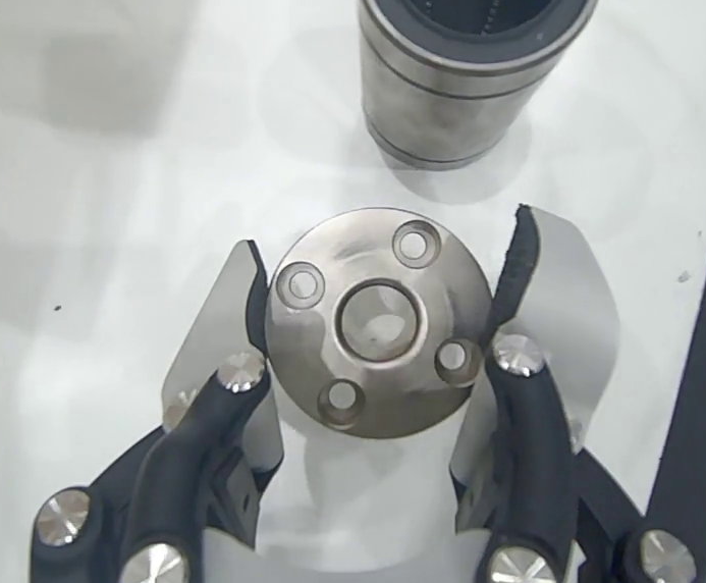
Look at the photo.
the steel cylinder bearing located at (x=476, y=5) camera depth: 13.0 centimeters.
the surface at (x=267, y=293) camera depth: 11.9 centimeters.
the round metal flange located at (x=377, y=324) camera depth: 12.5 centimeters.
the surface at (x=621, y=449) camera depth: 15.4 centimeters.
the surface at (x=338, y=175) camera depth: 16.3 centimeters.
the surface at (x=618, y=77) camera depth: 15.8 centimeters.
